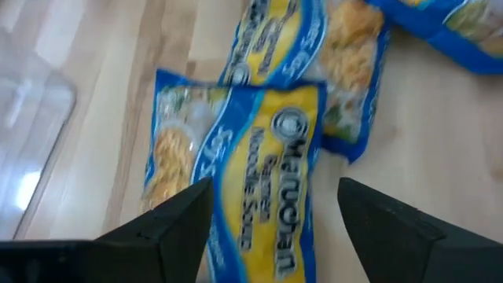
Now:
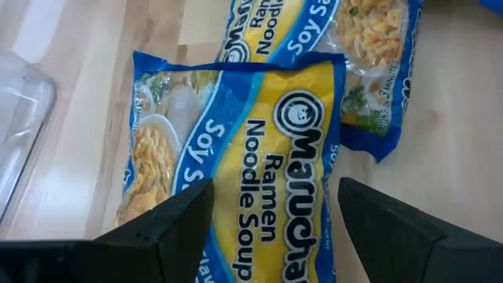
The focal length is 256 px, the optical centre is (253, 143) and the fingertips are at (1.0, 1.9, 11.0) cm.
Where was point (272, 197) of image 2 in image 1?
[268, 187]
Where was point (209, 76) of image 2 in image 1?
[221, 93]
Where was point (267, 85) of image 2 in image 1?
[267, 101]
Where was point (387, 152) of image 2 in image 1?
[357, 156]
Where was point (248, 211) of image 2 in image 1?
[250, 198]
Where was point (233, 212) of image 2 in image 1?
[239, 198]
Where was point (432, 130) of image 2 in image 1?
[392, 140]
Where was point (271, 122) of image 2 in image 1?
[269, 130]
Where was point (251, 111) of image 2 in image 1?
[253, 121]
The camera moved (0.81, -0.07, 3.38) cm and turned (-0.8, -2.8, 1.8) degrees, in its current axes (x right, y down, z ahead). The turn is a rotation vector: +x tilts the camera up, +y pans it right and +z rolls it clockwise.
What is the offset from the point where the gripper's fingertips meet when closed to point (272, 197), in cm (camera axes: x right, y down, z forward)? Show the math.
Match in image 1: (268, 187)
Lens distortion: small
Without the rotation = (268, 187) rotated by (0.8, 2.8, -1.8) degrees = (282, 183)
Parallax in y = 183 − 197 = -14 px
Pixels from centre = 183 − 143 = 40 px
Depth = (focal length × move down − pixels from centre × move ahead) / parallax = (256 × (-0.07) − 40 × 3.38) / (-14) = (-17.92 − 135.2) / (-14) = -153.12 / (-14) = 10.9 cm
Right of the camera = (x − centre x) × depth / focal length = (272 − 253) × 10.9 / 256 = 0.8 cm
Down from the camera = (y − centre y) × depth / focal length = (197 − 143) × 10.9 / 256 = 2.3 cm
From the fingertips = (right, down, depth) − fingertips = (0.8, 2.3, 10.9) − (1.0, 1.9, 11.0) = (-0.2, 0.4, -0.1) cm
Between the fingers? yes
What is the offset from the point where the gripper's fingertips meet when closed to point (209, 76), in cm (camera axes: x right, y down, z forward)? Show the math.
Match in image 1: (221, 93)
Lens distortion: small
Without the rotation = (221, 93) rotated by (0.8, 2.8, -1.8) degrees = (232, 90)
Parallax in x = 232 − 209 = 23 px
Pixels from centre = 232 − 253 = -21 px
Depth = (focal length × move right − pixels from centre × move ahead) / parallax = (256 × 0.81 − (-21) × 3.38) / 23 = (207.36 − (-70.98)) / 23 = 278.34 / 23 = 12.1 cm
Right of the camera = (x − centre x) × depth / focal length = (209 − 253) × 12.1 / 256 = -2.1 cm
Down from the camera = (y − centre y) × depth / focal length = (76 − 143) × 12.1 / 256 = -3.2 cm
From the fingertips = (right, down, depth) − fingertips = (-2.1, -3.2, 12.1) − (1.0, 1.9, 11.0) = (-3.1, -5.1, 1.1) cm
Between the fingers? no
